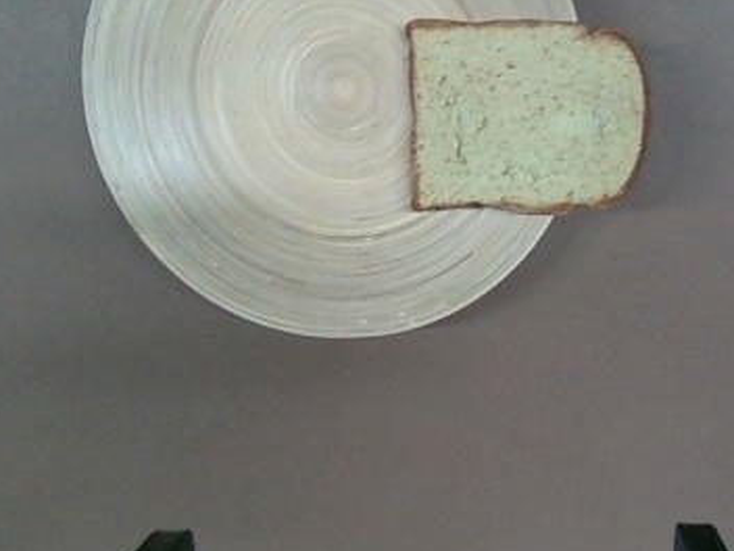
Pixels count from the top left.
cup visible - NO.
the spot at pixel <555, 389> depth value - 545 mm.
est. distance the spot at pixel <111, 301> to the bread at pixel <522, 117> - 308 mm.
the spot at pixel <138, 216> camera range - 527 mm.
